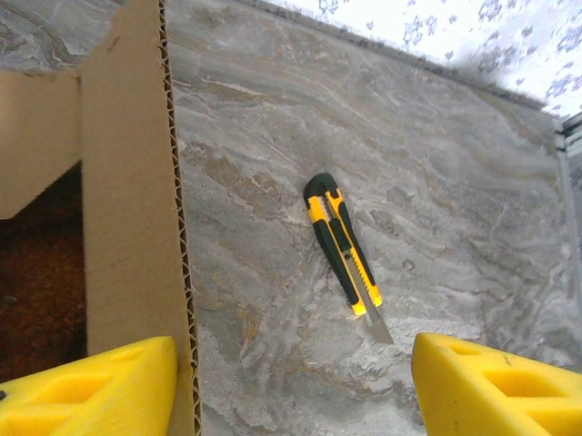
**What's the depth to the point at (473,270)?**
That's 39.8 cm.

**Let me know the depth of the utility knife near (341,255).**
Approximately 34.8 cm.

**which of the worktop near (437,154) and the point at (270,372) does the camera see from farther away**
The worktop near (437,154).

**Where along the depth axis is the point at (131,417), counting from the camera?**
Roughly 6.8 cm from the viewpoint.

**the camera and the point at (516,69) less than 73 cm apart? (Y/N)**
Y.

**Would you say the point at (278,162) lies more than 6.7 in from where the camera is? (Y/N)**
Y.

